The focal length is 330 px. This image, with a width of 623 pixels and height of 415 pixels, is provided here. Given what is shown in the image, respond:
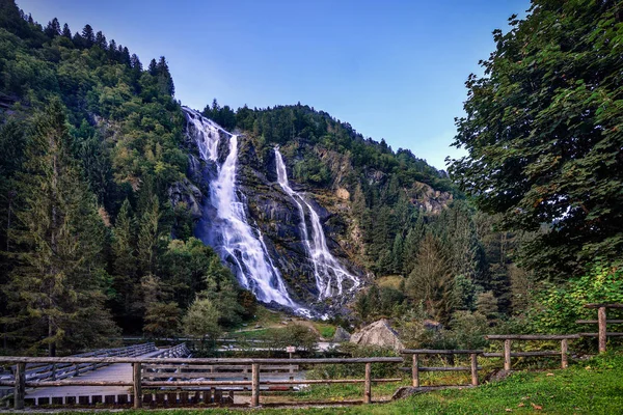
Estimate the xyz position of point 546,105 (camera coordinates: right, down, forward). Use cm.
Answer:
(729, -317, 1034)

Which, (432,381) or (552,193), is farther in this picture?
(432,381)

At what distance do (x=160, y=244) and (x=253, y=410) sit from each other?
3622cm

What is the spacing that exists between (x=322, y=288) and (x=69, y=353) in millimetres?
42017

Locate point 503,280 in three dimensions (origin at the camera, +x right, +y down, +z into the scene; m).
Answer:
(30.29, 11.57, 52.75)

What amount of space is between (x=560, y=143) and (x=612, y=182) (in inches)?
86.1

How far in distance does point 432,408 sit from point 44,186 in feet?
74.3

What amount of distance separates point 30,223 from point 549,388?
24.2 meters

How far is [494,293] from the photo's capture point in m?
52.7

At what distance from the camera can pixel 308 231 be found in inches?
2793

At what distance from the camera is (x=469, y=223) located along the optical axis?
60062mm

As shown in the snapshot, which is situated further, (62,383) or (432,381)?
(432,381)

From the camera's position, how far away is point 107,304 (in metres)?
34.3

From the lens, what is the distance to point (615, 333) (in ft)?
26.9

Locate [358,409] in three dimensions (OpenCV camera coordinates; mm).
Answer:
(1011, 4322, 7141)

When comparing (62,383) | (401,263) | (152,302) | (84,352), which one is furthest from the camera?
(401,263)

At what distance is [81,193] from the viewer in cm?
2397

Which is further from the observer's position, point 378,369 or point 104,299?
point 104,299

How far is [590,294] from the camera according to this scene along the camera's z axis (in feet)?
27.8

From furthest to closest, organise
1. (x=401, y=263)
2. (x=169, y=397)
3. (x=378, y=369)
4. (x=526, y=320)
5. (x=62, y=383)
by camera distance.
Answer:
(x=401, y=263) > (x=378, y=369) > (x=526, y=320) > (x=169, y=397) > (x=62, y=383)

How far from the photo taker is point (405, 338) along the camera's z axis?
19250 mm

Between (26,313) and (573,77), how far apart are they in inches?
1136

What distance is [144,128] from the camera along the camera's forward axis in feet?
262
